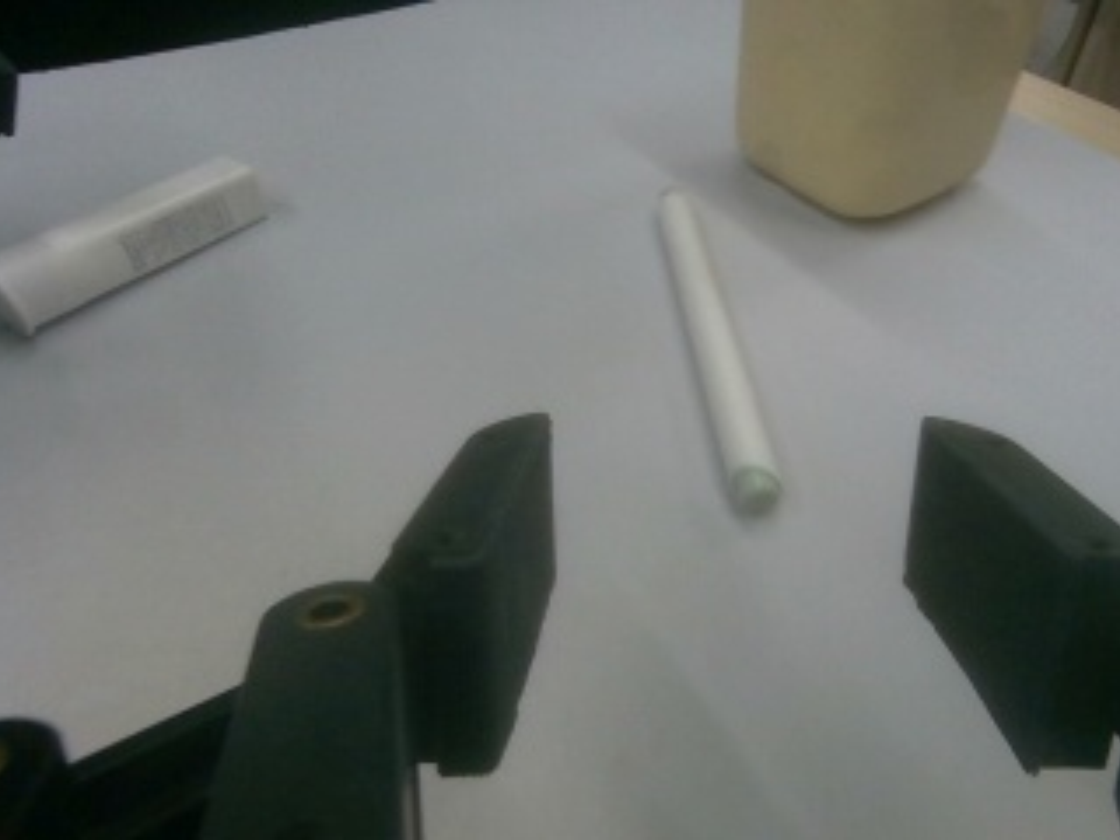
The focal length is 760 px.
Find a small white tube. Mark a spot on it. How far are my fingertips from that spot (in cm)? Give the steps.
Where the fingertips would meet: at (724, 465), depth ≈ 11.2 cm
Small white tube: at (40, 278), depth ≈ 23.1 cm
Ahead = object depth - fingertip depth = 23.1 - 11.2 = 11.9 cm
Right of the fingertips ≈ -20.0 cm
Down from the fingertips ≈ -5.0 cm
Total distance = sqrt(ahead^2 + right^2 + down^2) = sqrt(11.9^2 + (-20.0)^2 + (-5.0)^2) = 23.8 cm
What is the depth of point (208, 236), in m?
0.268
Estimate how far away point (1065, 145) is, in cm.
33.5
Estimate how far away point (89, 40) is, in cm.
42.1
